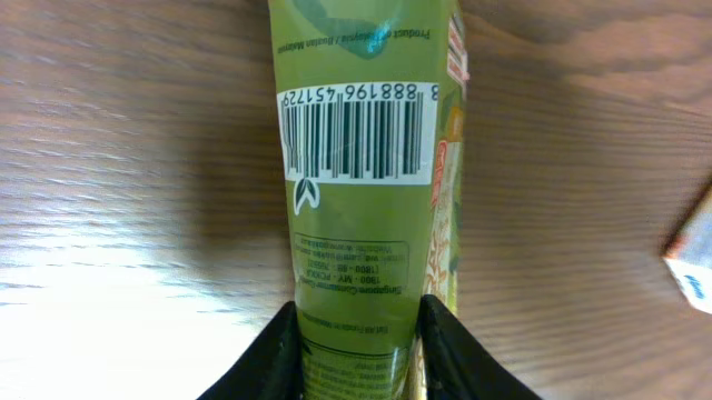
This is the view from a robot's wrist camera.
Q1. What about the package located at 372,56, within 10 cm of the jaw tips? Return a boolean.
A1. true

Q2. To aim at the black barcode, must I shift up or down in what my camera sees?
A2. That's a move up.

Q3. how far away is the black barcode from the camera in this shot
Give it in cm.
A3. Roughly 7.4 cm.

Q4. State the lateral offset of the black barcode with respect to the gripper tips. Give it in cm.
A4. Just about 0.1 cm right.

